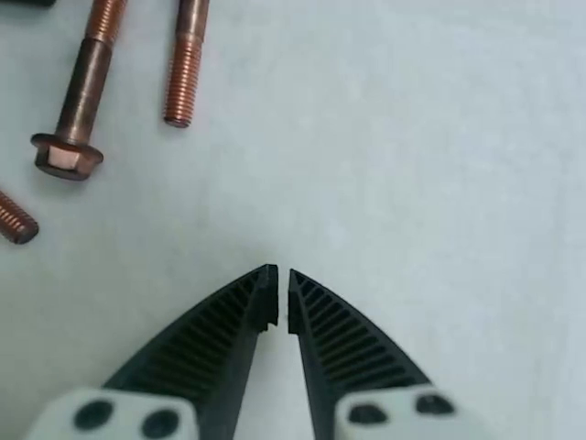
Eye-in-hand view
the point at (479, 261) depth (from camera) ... 14.4 centimetres
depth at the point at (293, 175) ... 14.5 centimetres
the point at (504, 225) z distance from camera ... 14.5 centimetres
